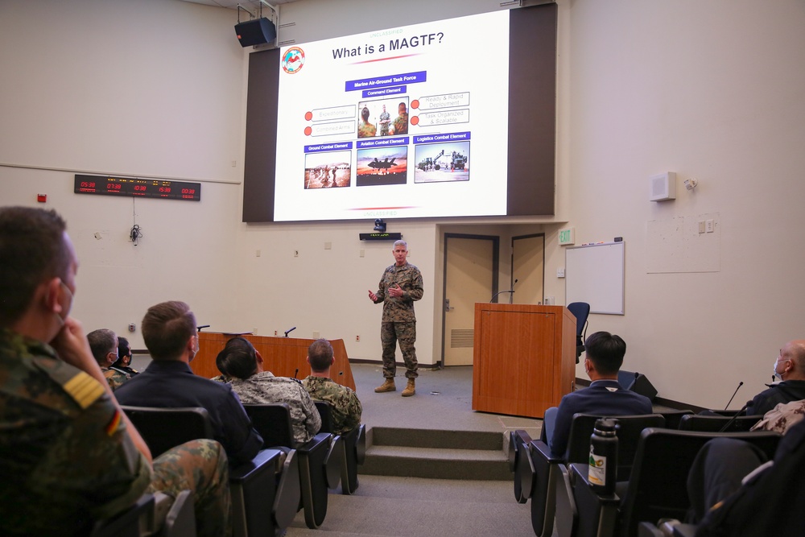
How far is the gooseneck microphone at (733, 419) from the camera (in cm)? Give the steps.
Edges: (720, 431), (748, 405)
Real span across the line of sight ≈ 13.5 cm
Apparent span = √((748 − 720)² + (431 − 405)²) = 38 px
Focal length ≈ 520 px
Distance = focal length × real span / apparent span = 520 × 13.5 / 38 = 184.7 cm
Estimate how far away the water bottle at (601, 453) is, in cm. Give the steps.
Edges: (606, 418), (601, 495)
Real span across the line of sight ≈ 24.9 cm
Apparent span = √((606 − 601)² + (495 − 418)²) = 77 px
Distance = focal length × real span / apparent span = 520 × 24.9 / 77 = 168.2 cm
